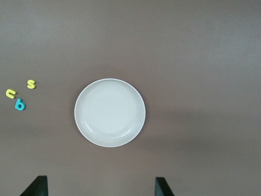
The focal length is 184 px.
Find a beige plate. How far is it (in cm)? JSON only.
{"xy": [109, 112], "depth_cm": 53.2}
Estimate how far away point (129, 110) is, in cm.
52.8
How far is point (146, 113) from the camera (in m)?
0.53
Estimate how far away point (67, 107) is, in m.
0.53
